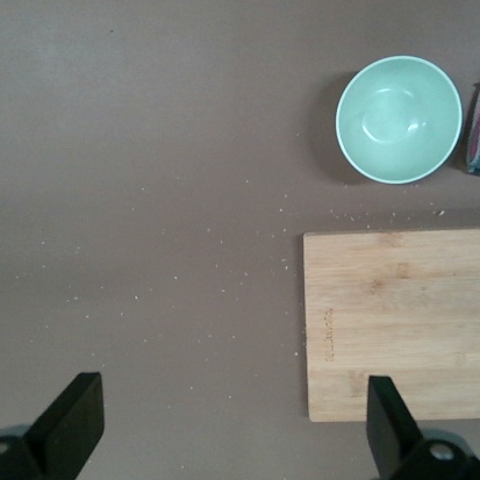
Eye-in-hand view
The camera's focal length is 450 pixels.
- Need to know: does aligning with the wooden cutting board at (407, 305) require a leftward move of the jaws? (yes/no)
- no
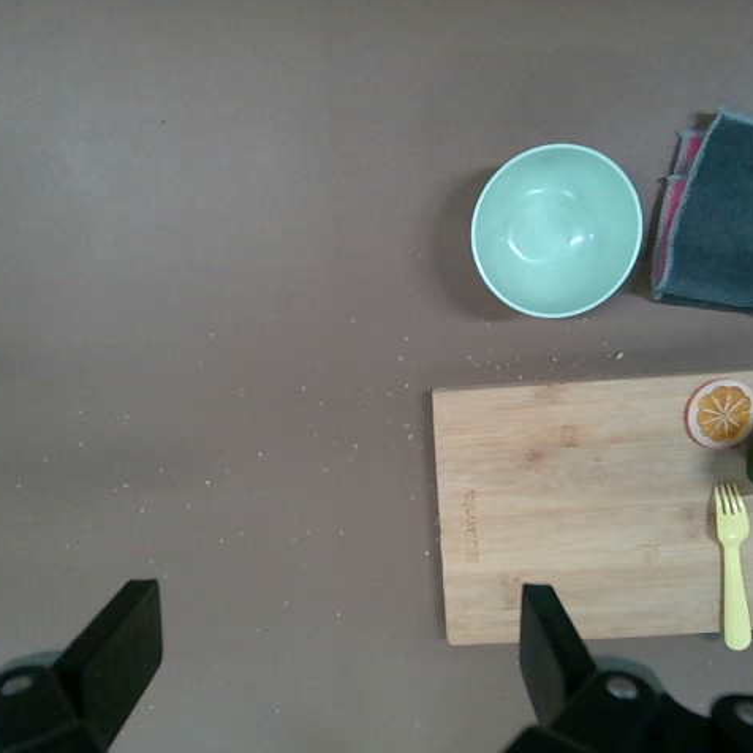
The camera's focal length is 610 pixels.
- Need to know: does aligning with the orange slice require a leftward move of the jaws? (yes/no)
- no
